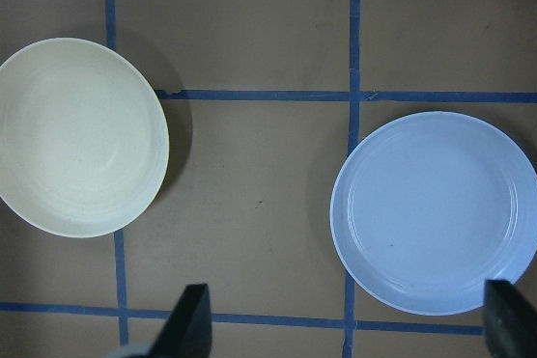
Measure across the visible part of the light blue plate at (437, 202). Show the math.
True size ≈ 20.1 cm
Edge pixels: (350, 272), (523, 152)
Size in pixels = √((523 − 350)² + (272 − 152)²) = 211 px
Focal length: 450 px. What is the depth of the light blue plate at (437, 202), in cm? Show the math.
Distance = focal length × true size ÷ size in pixels = 450 × 20.1 ÷ 211 = 42.9 cm
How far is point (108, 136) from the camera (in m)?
0.463
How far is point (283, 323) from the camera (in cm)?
48.0
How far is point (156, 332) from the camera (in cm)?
49.3
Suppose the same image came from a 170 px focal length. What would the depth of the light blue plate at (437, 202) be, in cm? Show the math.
Distance = focal length × true size ÷ size in pixels = 170 × 20.1 ÷ 211 = 16.2 cm
